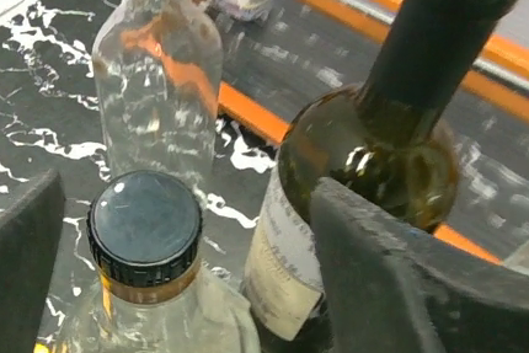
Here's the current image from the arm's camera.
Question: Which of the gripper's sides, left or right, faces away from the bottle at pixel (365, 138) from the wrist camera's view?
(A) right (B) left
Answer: B

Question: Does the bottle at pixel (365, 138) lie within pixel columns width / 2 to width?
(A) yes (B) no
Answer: A

